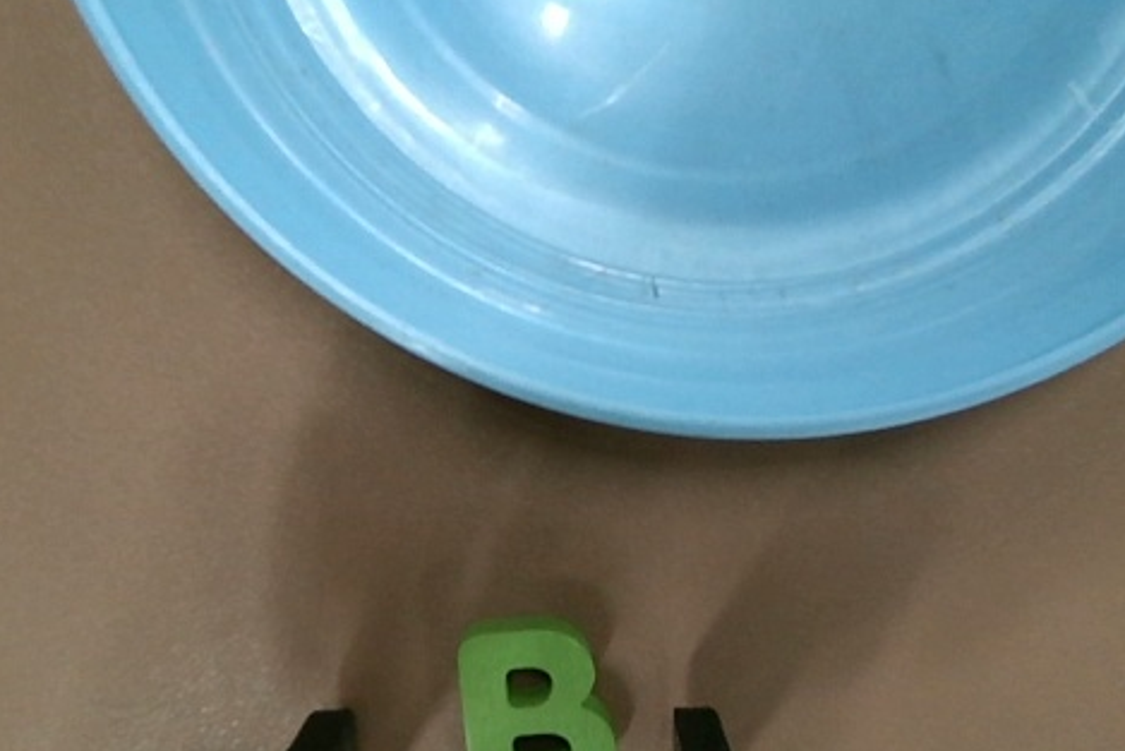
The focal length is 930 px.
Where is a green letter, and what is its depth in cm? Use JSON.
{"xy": [533, 716], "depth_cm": 15.0}
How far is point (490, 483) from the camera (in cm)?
15.5
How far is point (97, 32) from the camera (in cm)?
11.9
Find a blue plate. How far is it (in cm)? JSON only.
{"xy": [756, 135], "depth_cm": 14.4}
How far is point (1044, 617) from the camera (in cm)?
16.0
